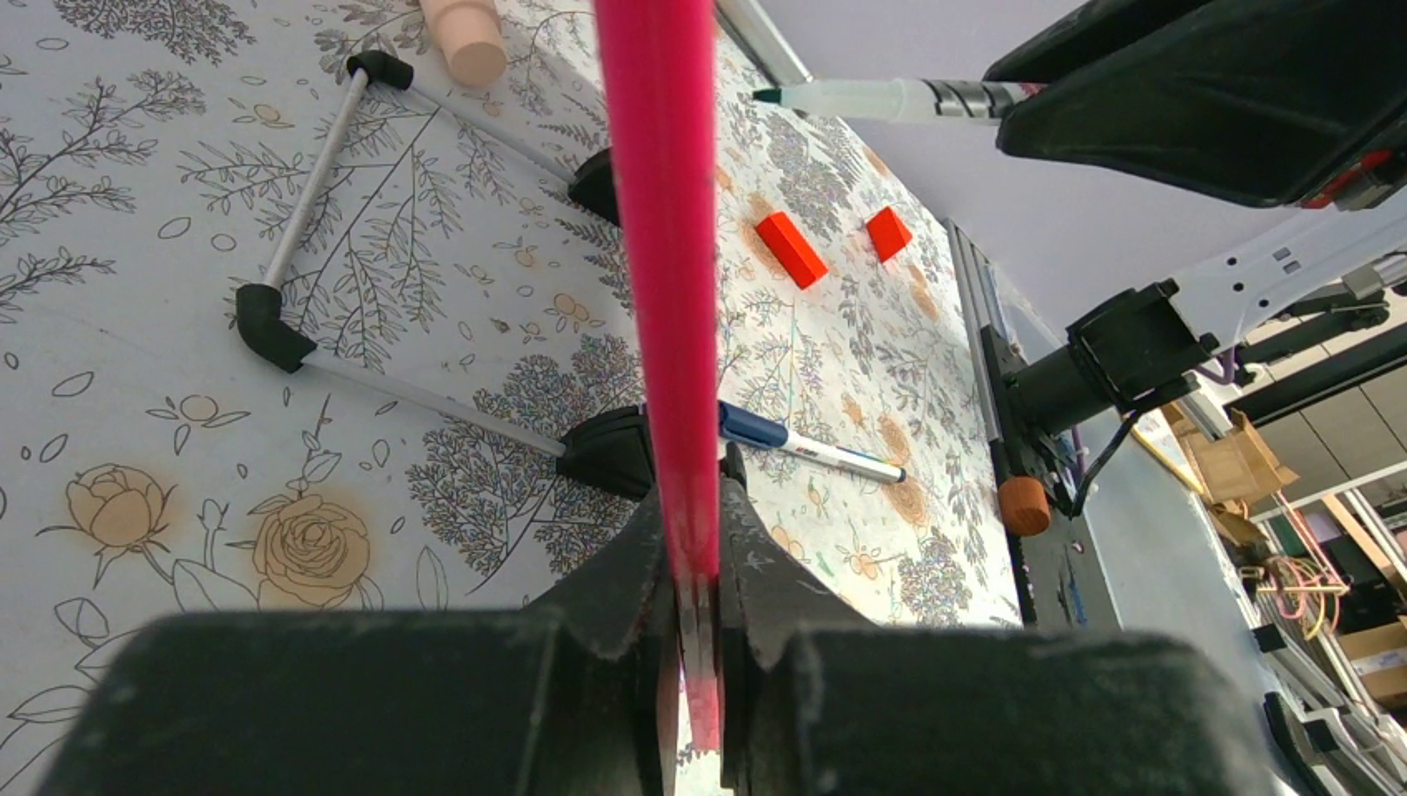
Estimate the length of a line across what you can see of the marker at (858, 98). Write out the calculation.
Actual size ≈ 6.7 cm
Edges: (754, 97), (1021, 102)
Size in pixels = sqrt((1021 - 754)^2 + (102 - 97)^2) = 267 px
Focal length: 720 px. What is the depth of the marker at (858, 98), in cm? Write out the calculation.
Depth = focal length * actual size / size in pixels = 720 * 6.7 / 267 = 18.1 cm
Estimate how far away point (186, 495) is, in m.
0.161
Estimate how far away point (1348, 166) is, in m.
0.176
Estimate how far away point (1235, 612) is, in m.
0.802
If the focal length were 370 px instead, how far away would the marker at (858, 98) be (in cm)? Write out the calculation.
Depth = focal length * actual size / size in pixels = 370 * 6.7 / 267 = 9.3 cm
